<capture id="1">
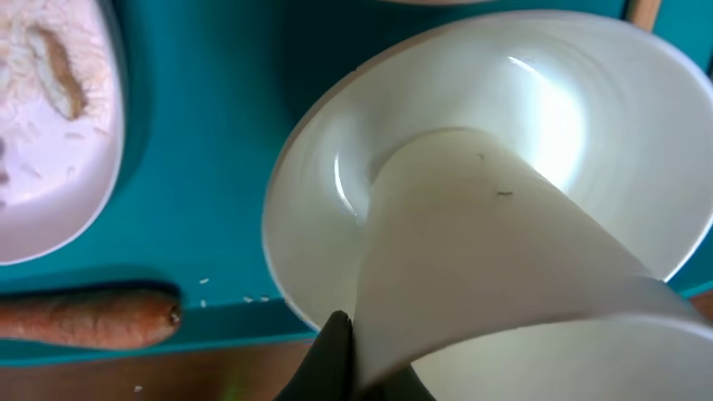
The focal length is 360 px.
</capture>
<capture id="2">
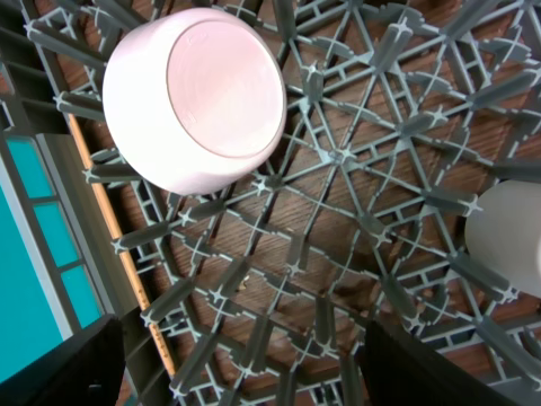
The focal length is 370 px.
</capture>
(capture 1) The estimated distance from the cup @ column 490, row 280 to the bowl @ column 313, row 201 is 6.9 centimetres.
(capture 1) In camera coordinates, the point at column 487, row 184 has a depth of 9.7 centimetres.
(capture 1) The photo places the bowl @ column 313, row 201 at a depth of 12.3 centimetres.
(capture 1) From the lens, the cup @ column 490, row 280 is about 6.9 centimetres away.
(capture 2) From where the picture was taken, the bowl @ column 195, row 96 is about 19.7 centimetres away.
